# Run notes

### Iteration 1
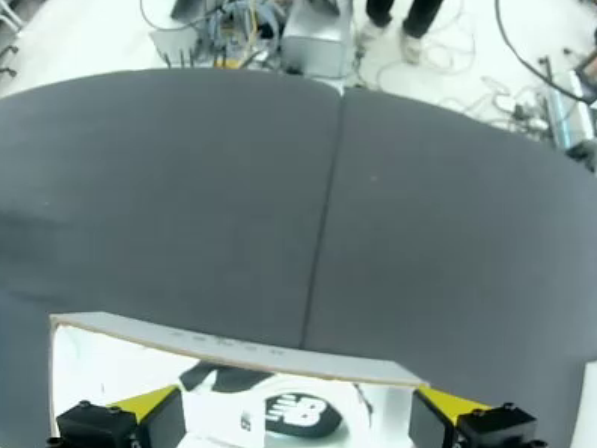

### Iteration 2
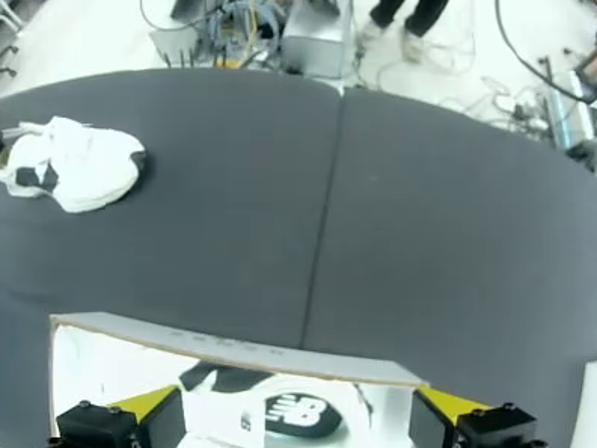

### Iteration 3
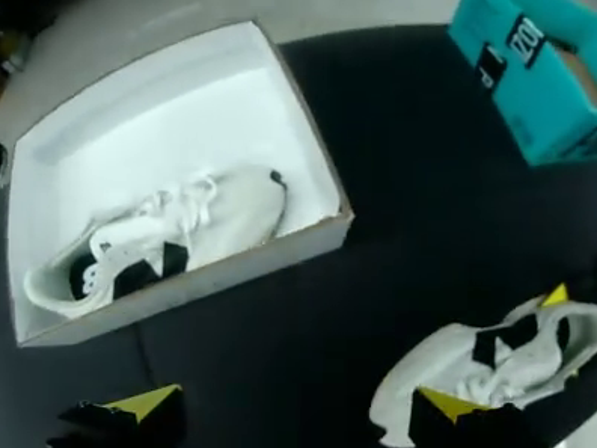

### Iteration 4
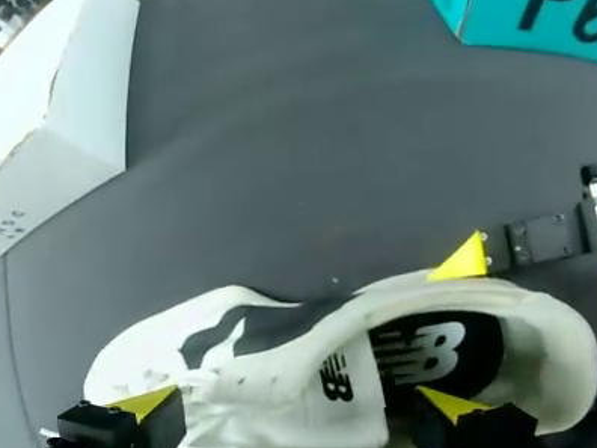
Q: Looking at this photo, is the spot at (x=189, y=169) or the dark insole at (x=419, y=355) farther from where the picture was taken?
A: spot at (x=189, y=169)
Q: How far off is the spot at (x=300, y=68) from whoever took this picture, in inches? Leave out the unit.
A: 9.3
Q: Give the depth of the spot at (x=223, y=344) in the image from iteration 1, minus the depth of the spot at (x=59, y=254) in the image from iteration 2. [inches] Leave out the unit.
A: -2.5
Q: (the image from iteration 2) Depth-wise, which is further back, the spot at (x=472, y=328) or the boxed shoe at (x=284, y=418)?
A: spot at (x=472, y=328)
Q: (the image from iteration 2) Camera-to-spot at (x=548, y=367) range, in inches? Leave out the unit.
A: 12.7
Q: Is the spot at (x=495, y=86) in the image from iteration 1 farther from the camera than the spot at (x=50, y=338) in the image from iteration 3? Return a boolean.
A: True
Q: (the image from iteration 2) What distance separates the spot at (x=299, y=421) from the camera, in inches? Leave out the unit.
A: 10.8
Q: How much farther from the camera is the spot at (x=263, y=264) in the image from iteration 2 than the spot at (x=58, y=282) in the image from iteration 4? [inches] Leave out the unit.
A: 4.2
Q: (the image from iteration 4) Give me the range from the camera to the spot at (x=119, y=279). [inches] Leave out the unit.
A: 9.1
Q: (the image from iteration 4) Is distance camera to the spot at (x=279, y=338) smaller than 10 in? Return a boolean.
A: True
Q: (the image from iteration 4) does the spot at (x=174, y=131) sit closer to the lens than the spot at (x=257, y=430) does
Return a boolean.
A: False
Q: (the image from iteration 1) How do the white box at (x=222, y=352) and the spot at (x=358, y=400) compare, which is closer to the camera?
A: spot at (x=358, y=400)
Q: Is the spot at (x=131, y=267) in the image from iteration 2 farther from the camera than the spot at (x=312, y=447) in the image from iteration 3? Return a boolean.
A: True
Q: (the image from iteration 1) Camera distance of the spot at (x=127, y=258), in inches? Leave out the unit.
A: 14.2
